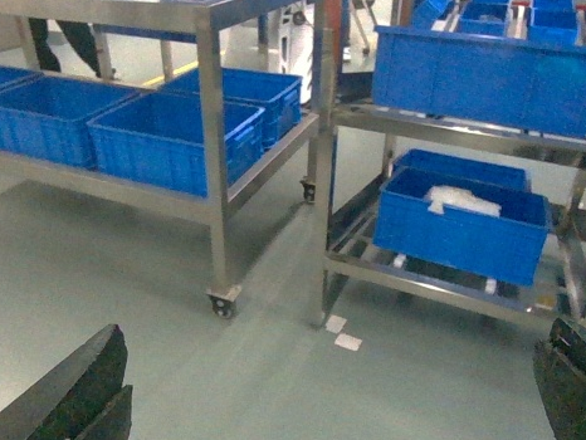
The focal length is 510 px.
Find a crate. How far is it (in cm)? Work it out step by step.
Position in the image: (459, 231)
Opposite edges: (380, 203), (543, 244)
Size in the image = sqrt((543 - 380)**2 + (244 - 203)**2) = 168 px
True size ~ 41.2 cm
Depth = focal length * true size / size in the image = 510 * 41.2 / 168 = 125.1 cm
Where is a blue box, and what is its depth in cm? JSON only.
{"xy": [279, 108], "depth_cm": 168.6}
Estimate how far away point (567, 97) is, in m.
1.011
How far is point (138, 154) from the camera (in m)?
1.424
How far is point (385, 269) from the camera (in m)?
1.337
